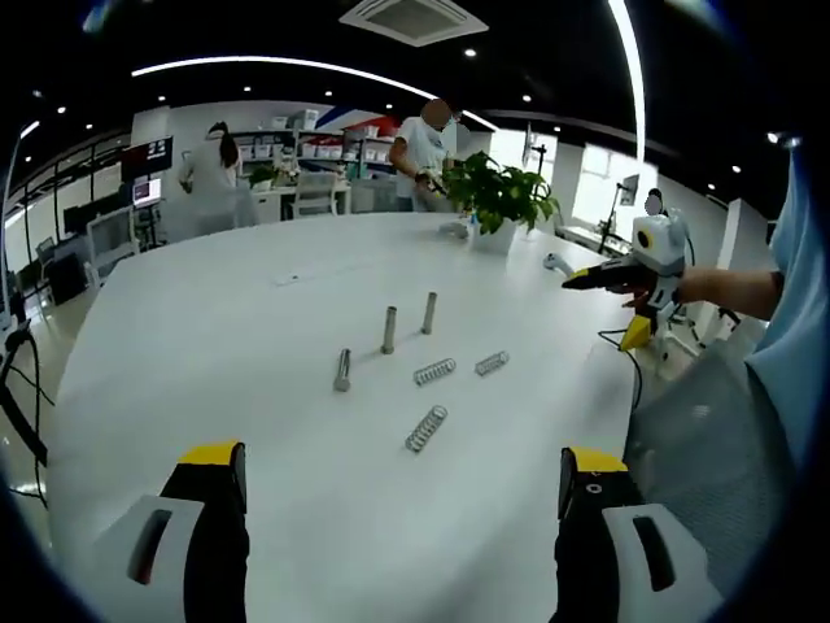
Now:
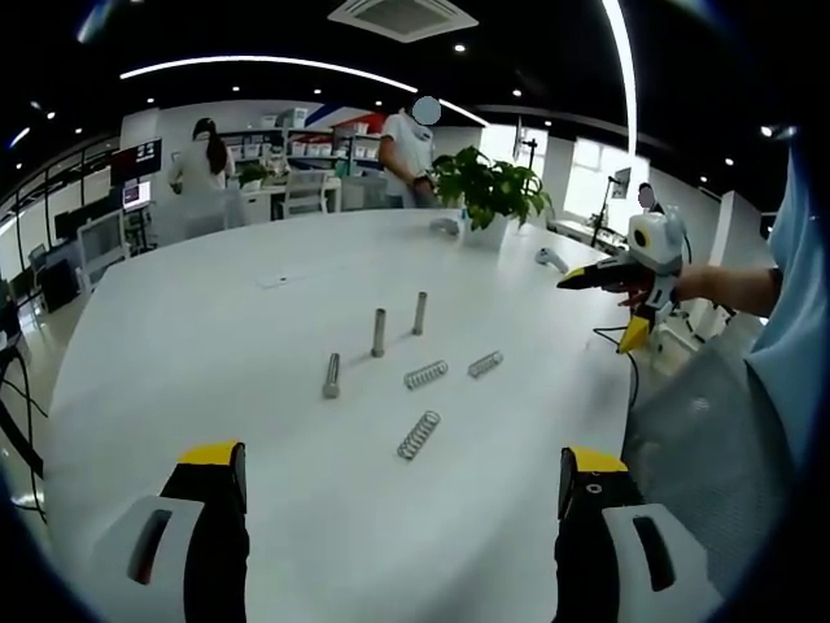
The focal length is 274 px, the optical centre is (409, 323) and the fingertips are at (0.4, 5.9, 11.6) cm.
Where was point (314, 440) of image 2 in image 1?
[322, 433]
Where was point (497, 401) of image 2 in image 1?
[503, 399]
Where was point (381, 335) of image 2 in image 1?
[392, 333]
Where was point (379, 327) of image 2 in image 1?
[390, 325]
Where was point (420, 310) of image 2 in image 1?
[430, 310]
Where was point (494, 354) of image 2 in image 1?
[501, 354]
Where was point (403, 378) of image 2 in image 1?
[412, 374]
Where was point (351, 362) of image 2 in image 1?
[361, 358]
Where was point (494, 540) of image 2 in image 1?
[496, 541]
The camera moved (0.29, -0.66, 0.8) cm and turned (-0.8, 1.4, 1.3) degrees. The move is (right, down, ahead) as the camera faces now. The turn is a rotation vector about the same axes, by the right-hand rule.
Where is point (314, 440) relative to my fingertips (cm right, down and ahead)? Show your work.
In image 1: (322, 433)
Lens distortion: too large to triangulate
Depth ≈ 21.2 cm
Right of the camera ≈ -8.2 cm
Down from the camera ≈ 10.1 cm
Offset = (right, down, depth) - fingertips = (-8.2, 10.1, 21.2) - (0.4, 5.9, 11.6) = (-8.6, 4.2, 9.6) cm
Between the fingers? no
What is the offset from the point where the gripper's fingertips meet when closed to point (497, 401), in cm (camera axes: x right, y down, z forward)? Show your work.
In image 1: (503, 399)
Lens distortion: small
Without the rotation = (503, 399) rotated by (0.8, -1.4, -1.3) degrees = (497, 392)
Disparity in y = 392 - 401 = -9 px, too small to triangulate
Depth ≈ 28.0 cm
Right of the camera ≈ 9.6 cm
Down from the camera ≈ 8.5 cm
Offset = (right, down, depth) - fingertips = (9.6, 8.5, 28.0) - (0.4, 5.9, 11.6) = (9.2, 2.6, 16.4) cm
Between the fingers? no
